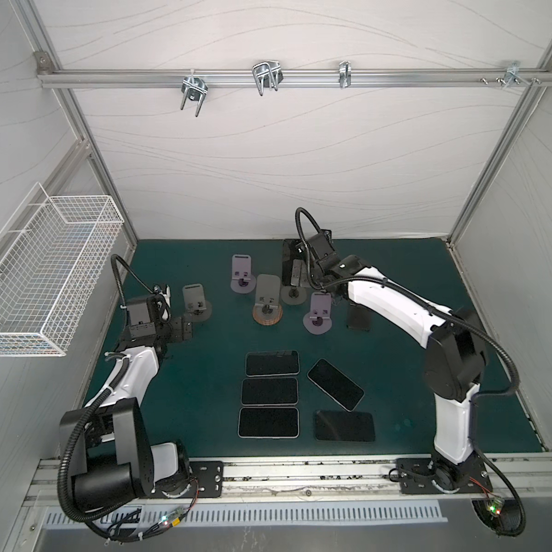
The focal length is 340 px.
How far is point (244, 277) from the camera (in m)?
1.069
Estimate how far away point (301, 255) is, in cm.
71.7
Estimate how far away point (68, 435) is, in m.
0.421
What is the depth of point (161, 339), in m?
0.674
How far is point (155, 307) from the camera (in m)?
0.723
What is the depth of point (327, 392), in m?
0.877
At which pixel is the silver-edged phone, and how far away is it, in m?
(322, 375), 0.910 m
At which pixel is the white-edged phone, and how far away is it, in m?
(274, 422), 0.833 m
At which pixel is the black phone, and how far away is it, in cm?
(330, 426), 104.9 cm
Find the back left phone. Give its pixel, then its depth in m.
(290, 363), 0.919 m
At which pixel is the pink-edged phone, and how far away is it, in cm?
(284, 391), 89.1 cm
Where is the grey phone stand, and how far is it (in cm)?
(196, 307), 99.6 cm
